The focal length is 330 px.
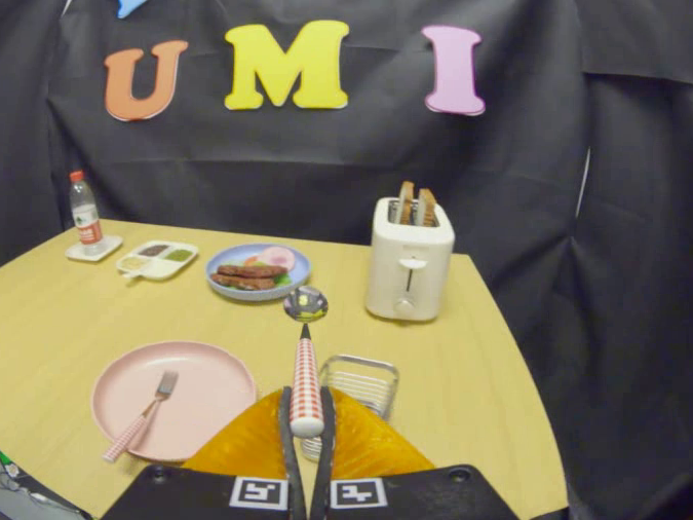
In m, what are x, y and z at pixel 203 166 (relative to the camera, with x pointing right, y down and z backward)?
(-0.397, -0.297, -0.831)

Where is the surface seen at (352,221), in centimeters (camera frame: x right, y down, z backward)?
(1.7, -12.0, -89.8)

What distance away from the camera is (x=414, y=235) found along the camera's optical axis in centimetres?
47.2

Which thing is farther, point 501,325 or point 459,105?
point 459,105

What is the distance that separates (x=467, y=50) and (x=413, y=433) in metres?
0.940

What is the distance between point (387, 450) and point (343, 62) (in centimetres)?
88.4

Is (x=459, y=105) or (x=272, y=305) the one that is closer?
(x=272, y=305)

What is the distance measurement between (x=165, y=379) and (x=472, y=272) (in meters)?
0.647

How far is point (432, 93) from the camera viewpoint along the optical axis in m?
0.718

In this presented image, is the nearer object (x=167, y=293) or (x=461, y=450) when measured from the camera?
(x=461, y=450)

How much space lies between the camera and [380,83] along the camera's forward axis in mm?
718

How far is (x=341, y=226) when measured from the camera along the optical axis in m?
0.905

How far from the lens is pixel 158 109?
2.449 ft

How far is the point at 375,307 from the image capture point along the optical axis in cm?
54.4

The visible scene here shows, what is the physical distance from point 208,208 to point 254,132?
286 millimetres

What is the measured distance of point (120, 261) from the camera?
0.588 meters

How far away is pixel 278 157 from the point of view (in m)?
0.818
